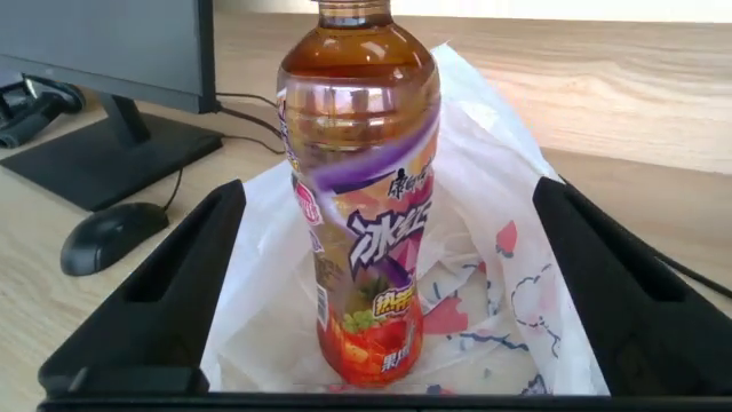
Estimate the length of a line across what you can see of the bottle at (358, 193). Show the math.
Real size ~ 5.1 cm
Endpoints: (295, 193), (430, 193)
Size in the image = 430 - 295 = 135 px
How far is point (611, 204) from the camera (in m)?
0.338
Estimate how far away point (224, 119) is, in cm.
53.3
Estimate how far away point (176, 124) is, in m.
0.505
